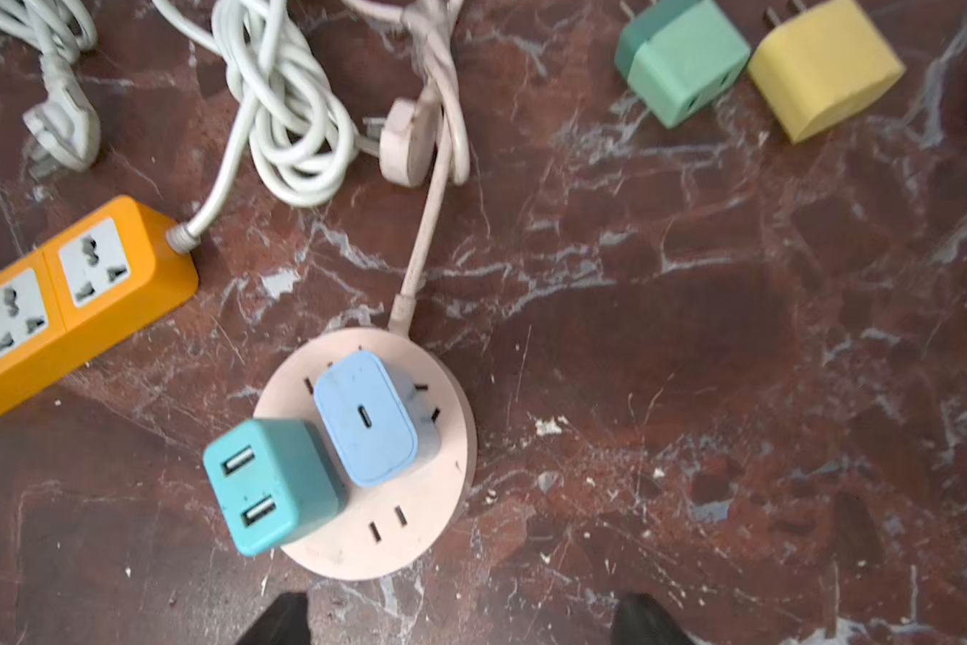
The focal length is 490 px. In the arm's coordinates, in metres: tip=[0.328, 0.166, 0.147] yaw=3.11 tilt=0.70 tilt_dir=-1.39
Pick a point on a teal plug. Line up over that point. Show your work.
Teal plug: at (270, 486)
Going straight down, the gripper lands at: (513, 520)
Offset right in the picture ≈ -0.078 m
Offset up in the picture ≈ 0.018 m
Picture right, in the arm's axes = (cos(yaw), sin(yaw)) = (cos(3.11), sin(3.11)) = (-1.000, 0.032)
Picture up, in the arm's axes = (-sin(yaw), cos(yaw)) = (-0.032, -1.000)
Move = offset right * picture right + offset up * picture up = -0.078 * (-1.000, 0.032) + 0.018 * (-0.032, -1.000) = (0.077, -0.020) m
New position = tip + move = (0.328, 0.166) + (0.077, -0.020) = (0.405, 0.146) m
Length of the move = sqrt(0.077^2 + (-0.020)^2) = 0.080 m
Lined up before moving (within 0.02 m)? 0.080 >= 0.02, so no
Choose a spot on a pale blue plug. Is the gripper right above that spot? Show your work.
Pale blue plug: at (371, 415)
Going straight down, the gripper lands at: (513, 520)
Offset right in the picture ≈ -0.044 m
Offset up in the picture ≈ 0.041 m
Picture right, in the arm's axes = (cos(yaw), sin(yaw)) = (cos(3.11), sin(3.11)) = (-1.000, 0.032)
Picture up, in the arm's axes = (-sin(yaw), cos(yaw)) = (-0.032, -1.000)
Move = offset right * picture right + offset up * picture up = -0.044 * (-1.000, 0.032) + 0.041 * (-0.032, -1.000) = (0.043, -0.042) m
New position = tip + move = (0.328, 0.166) + (0.043, -0.042) = (0.371, 0.124) m
Length of the move = sqrt(0.043^2 + (-0.042)^2) = 0.060 m
Lined up (within 0.02 m)? 0.060 >= 0.02, so no
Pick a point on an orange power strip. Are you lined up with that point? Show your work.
Orange power strip: at (40, 318)
Going straight down, the gripper lands at: (513, 520)
Offset right in the picture ≈ -0.239 m
Offset up in the picture ≈ 0.088 m
Picture right, in the arm's axes = (cos(yaw), sin(yaw)) = (cos(3.11), sin(3.11)) = (-1.000, 0.032)
Picture up, in the arm's axes = (-sin(yaw), cos(yaw)) = (-0.032, -1.000)
Move = offset right * picture right + offset up * picture up = -0.239 * (-1.000, 0.032) + 0.088 * (-0.032, -1.000) = (0.236, -0.096) m
New position = tip + move = (0.328, 0.166) + (0.236, -0.096) = (0.564, 0.070) m
Length of the move = sqrt(0.236^2 + (-0.096)^2) = 0.255 m
Lined up (within 0.02 m)? 0.255 >= 0.02, so no
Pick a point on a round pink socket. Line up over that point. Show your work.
Round pink socket: at (384, 542)
Going straight down, the gripper lands at: (513, 520)
Offset right in the picture ≈ -0.052 m
Offset up in the picture ≈ -0.007 m
Picture right, in the arm's axes = (cos(yaw), sin(yaw)) = (cos(3.11), sin(3.11)) = (-1.000, 0.032)
Picture up, in the arm's axes = (-sin(yaw), cos(yaw)) = (-0.032, -1.000)
Move = offset right * picture right + offset up * picture up = -0.052 * (-1.000, 0.032) + (-0.007) * (-0.032, -1.000) = (0.052, 0.005) m
New position = tip + move = (0.328, 0.166) + (0.052, 0.005) = (0.380, 0.171) m
Length of the move = sqrt(0.052^2 + 0.005^2) = 0.052 m
Lined up before moving (within 0.02 m)? 0.052 >= 0.02, so no
